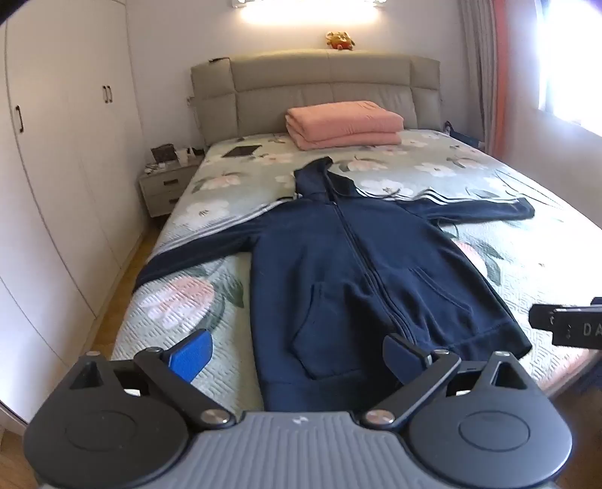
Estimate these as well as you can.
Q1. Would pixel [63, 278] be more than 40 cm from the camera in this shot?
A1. yep

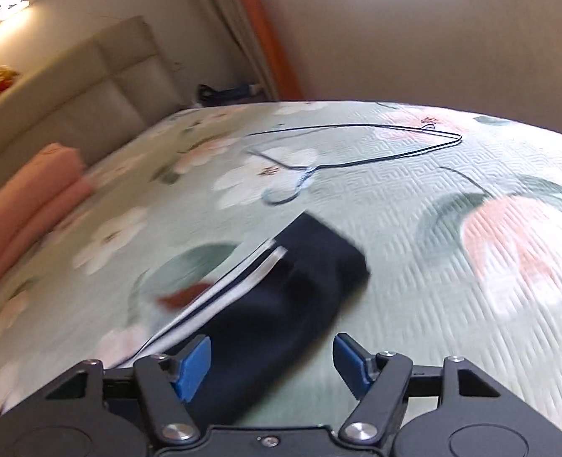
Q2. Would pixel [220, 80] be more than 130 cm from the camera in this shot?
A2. yep

